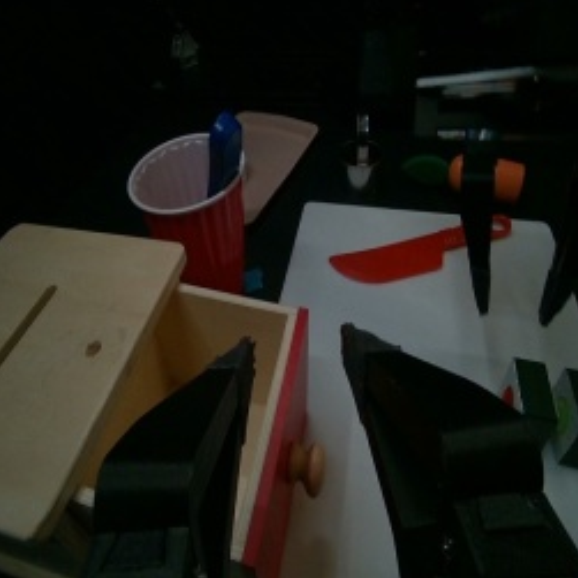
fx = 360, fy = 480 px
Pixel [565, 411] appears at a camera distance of 238 mm.
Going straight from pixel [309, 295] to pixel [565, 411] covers 215 mm.
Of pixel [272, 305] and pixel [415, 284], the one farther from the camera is pixel [415, 284].
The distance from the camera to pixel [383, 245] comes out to 390 mm.
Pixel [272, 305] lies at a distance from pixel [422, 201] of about 283 mm.
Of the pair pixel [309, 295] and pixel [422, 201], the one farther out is pixel [422, 201].
